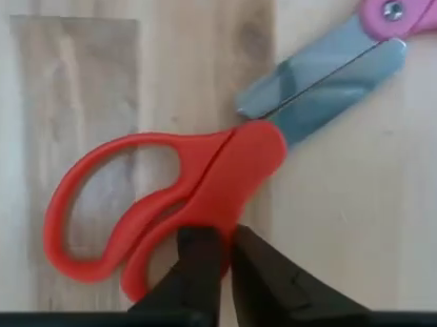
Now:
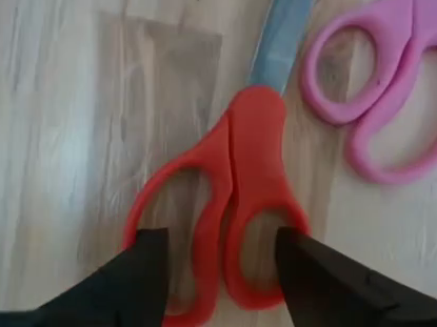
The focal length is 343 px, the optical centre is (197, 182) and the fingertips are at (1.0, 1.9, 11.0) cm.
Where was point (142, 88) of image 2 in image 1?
[67, 85]
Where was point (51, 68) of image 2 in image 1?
out of view
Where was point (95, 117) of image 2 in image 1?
[25, 121]
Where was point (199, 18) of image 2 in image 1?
[112, 7]
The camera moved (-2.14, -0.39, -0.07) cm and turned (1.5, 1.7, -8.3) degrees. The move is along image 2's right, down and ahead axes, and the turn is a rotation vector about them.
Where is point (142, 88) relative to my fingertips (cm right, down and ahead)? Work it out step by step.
Match in image 1: (67, 85)
Lens distortion: small
With the camera's turn undone = (67, 85) rotated by (-1.5, -1.7, 8.3) degrees = (71, 75)
Shift in x = 71 - 142 = -71 px
Pixels from centre = 71 - 197 = -126 px
Depth = (focal length · move right - pixels from centre · move ahead) / shift = (343 · (-2.14) - (-126) · (-0.07)) / (-71) = (-734.02 - 8.82) / (-71) = -742.84 / (-71) = 10.5 cm
Right of the camera = (x - centre x) · depth / focal length = (142 - 197) · 10.5 / 343 = -1.7 cm
Down from the camera = (y - centre y) · depth / focal length = (88 - 182) · 10.5 / 343 = -2.9 cm
From the fingertips = (right, down, depth) - fingertips = (-1.7, -2.9, 10.5) - (1.0, 1.9, 11.0) = (-2.7, -4.8, -0.5) cm
Between the fingers? no
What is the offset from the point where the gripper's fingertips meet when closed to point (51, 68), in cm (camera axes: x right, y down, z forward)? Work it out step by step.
Match in image 1: out of view, so can't triangulate
Depth ≈ 10.1 cm
Right of the camera = (x - centre x) · depth / focal length = (51 - 197) · 10.1 / 343 = -4.3 cm
Down from the camera = (y - centre y) · depth / focal length = (68 - 182) · 10.1 / 343 = -3.4 cm
From the fingertips = (right, down, depth) - fingertips = (-4.3, -3.4, 10.1) - (1.0, 1.9, 11.0) = (-5.3, -5.3, -0.9) cm
Between the fingers? no
